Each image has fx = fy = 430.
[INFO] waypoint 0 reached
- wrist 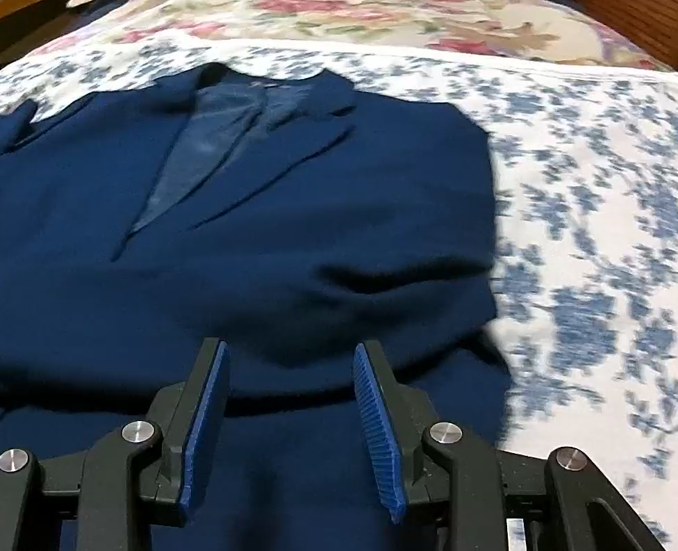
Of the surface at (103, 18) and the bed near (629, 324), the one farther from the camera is the surface at (103, 18).
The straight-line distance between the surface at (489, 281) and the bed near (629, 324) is 112 mm.
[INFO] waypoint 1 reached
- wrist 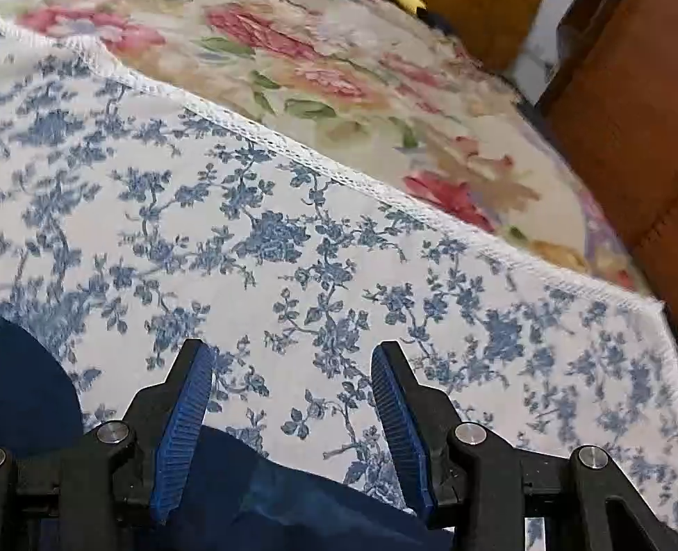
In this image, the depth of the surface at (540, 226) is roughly 582 mm.
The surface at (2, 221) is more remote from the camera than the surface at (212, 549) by 53 mm.
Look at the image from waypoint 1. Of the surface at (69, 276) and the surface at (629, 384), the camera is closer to the surface at (69, 276).
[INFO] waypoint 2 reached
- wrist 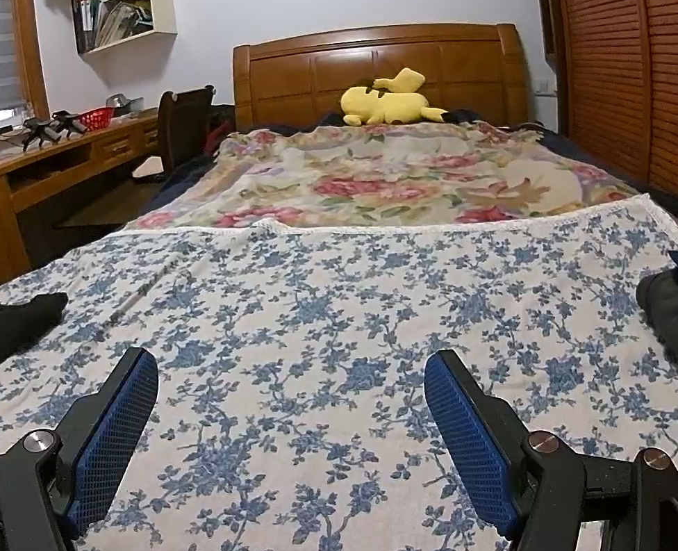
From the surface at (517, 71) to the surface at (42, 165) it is 2183 mm.
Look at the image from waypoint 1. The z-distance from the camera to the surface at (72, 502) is 55 mm.
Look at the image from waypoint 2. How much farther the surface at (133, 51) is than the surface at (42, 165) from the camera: 779 mm.
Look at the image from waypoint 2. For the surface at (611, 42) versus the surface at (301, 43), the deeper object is the surface at (301, 43).
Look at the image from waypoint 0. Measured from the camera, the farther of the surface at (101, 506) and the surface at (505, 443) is the surface at (505, 443).
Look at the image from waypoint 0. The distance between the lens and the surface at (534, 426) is 176 mm.
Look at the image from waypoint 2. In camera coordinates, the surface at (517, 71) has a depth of 1866 mm.
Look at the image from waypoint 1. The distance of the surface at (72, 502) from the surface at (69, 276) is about 216 mm.
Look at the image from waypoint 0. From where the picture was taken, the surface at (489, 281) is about 202 mm away.
